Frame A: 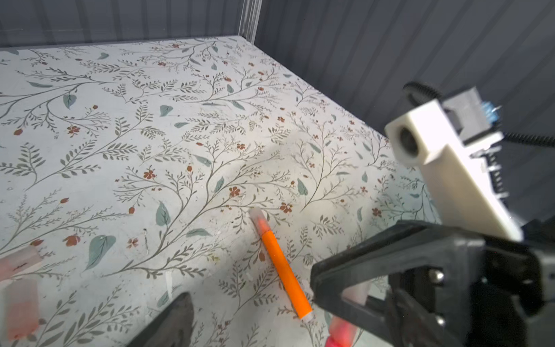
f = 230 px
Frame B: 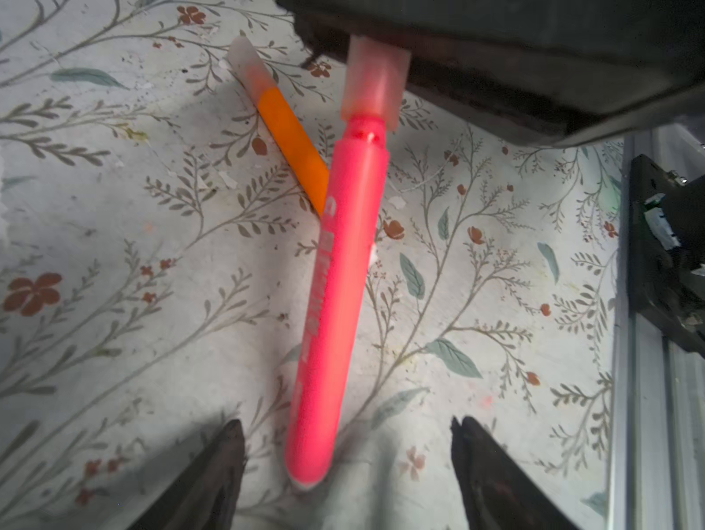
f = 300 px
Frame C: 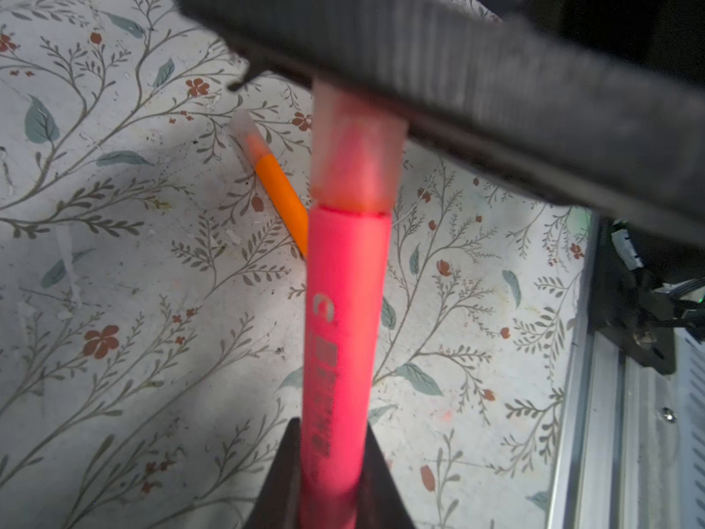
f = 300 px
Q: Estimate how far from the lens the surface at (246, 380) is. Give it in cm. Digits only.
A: 14.0
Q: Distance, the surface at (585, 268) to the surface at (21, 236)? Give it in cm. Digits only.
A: 38.1
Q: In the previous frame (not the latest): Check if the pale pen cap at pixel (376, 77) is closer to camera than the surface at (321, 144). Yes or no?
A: yes
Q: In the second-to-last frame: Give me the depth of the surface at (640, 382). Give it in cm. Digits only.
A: 18.1
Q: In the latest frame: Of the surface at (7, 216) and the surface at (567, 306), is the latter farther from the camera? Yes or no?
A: yes
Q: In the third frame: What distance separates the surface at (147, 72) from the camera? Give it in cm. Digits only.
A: 18.5
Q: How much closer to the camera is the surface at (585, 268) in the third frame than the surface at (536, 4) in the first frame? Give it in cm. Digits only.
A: 9.8
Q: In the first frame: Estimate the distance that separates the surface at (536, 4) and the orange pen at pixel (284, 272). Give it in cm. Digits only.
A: 59.5
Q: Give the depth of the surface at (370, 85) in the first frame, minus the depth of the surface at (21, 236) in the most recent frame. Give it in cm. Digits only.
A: 46.7
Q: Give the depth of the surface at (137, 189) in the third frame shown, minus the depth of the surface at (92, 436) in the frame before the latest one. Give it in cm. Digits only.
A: 6.7
